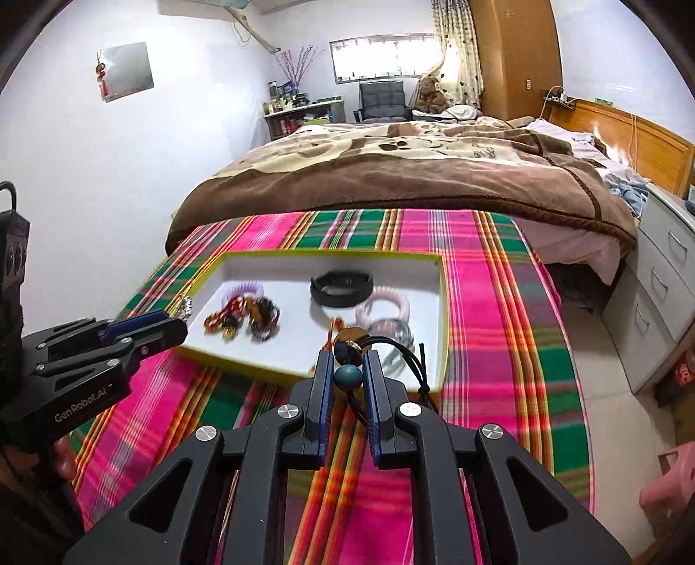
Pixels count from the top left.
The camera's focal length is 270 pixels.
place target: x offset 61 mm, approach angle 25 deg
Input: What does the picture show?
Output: A gripper holds a hair tie with a bead above a tray of hair ties and bands on a plaid-covered table, with a bed behind it.
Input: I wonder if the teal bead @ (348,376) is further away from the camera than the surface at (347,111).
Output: No.
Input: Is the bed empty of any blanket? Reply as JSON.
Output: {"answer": "no"}
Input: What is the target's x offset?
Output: The x offset is 61 mm.
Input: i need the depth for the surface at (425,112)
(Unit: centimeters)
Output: 208 cm.
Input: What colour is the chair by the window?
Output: The chair by the window is black.
